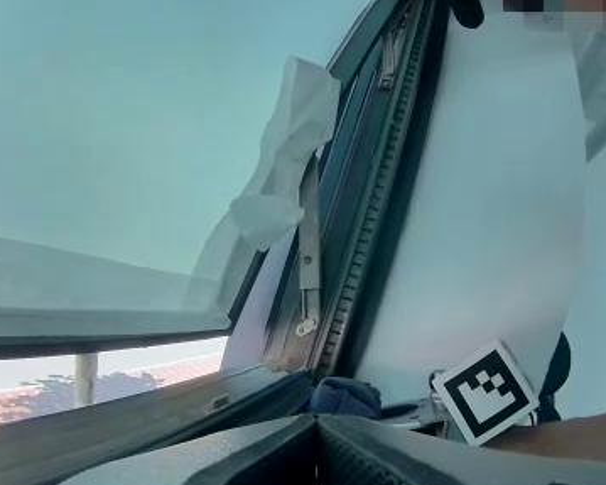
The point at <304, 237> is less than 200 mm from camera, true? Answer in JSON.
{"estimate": false}
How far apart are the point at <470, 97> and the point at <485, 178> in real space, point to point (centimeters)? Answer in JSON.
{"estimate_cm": 15.4}
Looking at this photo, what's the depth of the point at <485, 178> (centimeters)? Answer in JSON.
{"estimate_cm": 32.1}
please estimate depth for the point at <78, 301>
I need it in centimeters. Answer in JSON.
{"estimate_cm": 20.1}
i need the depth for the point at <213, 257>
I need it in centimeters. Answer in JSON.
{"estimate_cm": 34.4}
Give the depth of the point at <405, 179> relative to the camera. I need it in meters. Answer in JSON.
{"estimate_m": 0.355}
